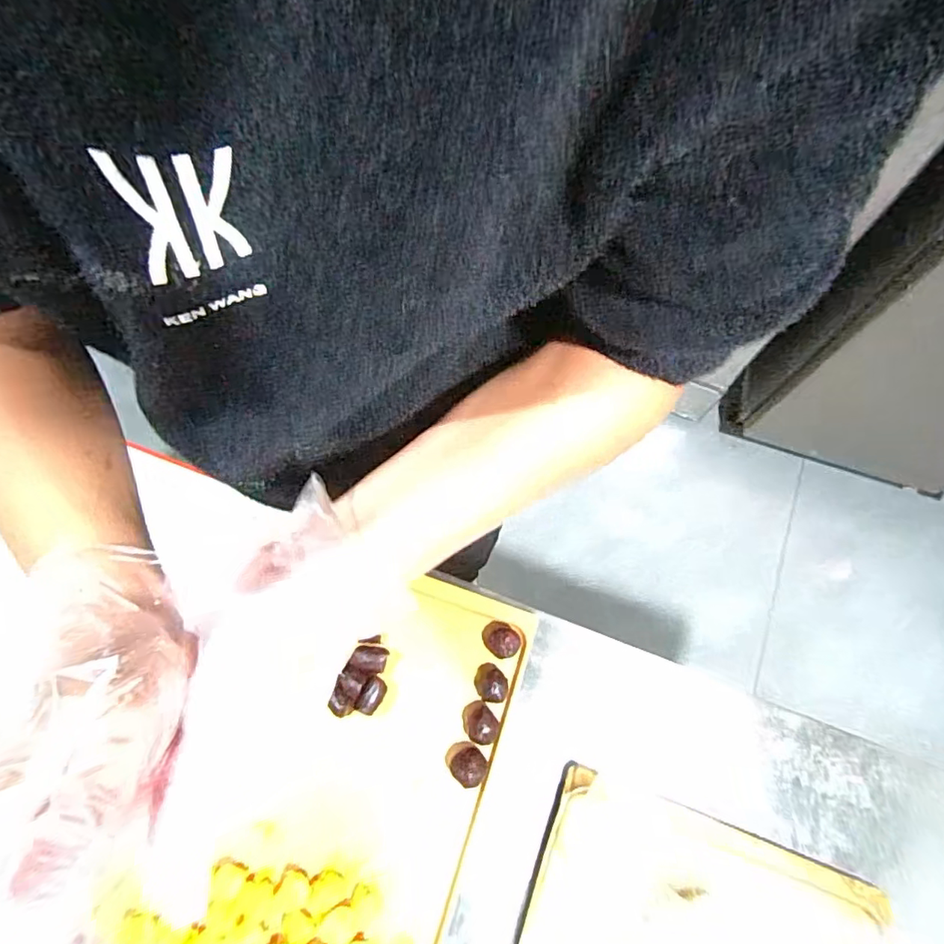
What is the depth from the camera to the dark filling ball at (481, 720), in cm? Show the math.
Edges: (480, 700), (480, 745)
True span across the view ≈ 4.4 cm
Span in the image = 745 − 700 = 45 px
Focal length ≈ 550 px
Depth = focal length × true span ÷ span in the image = 550 × 4.4 ÷ 45 = 53.8 cm
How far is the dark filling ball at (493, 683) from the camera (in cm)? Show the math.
Edges: (491, 663), (491, 703)
True span across the view ≈ 4.0 cm
Span in the image = 703 − 663 = 40 px
Depth = focal length × true span ÷ span in the image = 550 × 4.0 ÷ 40 = 55.0 cm
